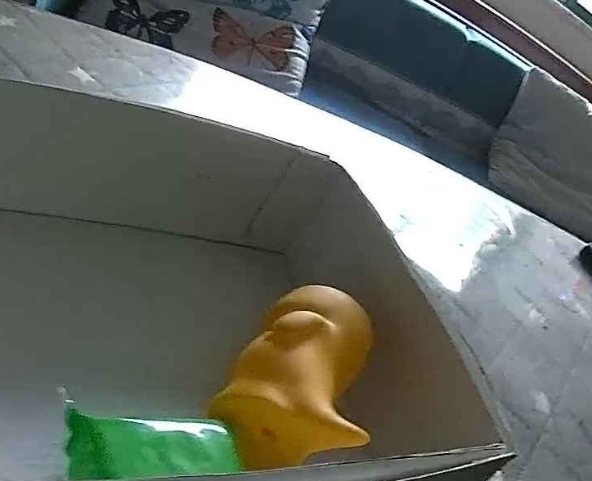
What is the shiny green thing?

It looks like a small plastic packet.

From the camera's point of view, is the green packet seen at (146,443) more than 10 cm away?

yes

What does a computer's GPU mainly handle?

Graphics and parallel calculations.

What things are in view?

I can see an open box holding a smooth orange-yellow toy-like object and a green packet, with cushions and a blue sofa behind.

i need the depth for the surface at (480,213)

~59.8 cm

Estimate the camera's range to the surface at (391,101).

~188.2 cm

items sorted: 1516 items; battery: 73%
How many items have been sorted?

1516 items have been sorted.

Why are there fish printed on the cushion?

They're butterflies, not fish.

